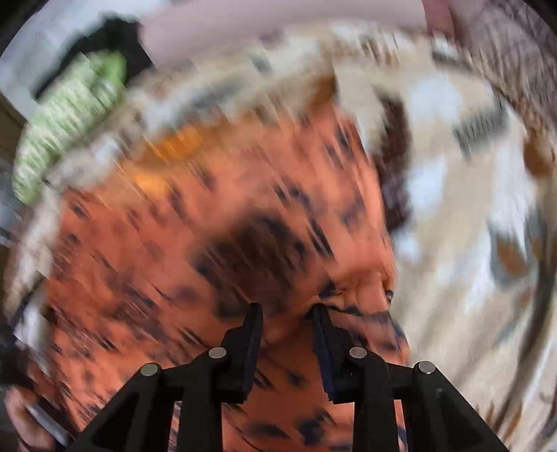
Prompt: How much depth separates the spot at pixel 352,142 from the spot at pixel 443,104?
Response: 3.7 centimeters

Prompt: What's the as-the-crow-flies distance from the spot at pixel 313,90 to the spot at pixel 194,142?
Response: 16.3 centimeters

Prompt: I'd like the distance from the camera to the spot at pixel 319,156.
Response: 17.1 centimeters

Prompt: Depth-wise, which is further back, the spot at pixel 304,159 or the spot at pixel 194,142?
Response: the spot at pixel 194,142

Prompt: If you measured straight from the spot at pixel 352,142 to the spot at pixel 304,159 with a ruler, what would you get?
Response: 4.2 centimeters

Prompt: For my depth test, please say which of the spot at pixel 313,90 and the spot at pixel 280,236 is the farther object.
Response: the spot at pixel 313,90

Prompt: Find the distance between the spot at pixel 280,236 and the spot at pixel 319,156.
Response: 7.1 centimeters

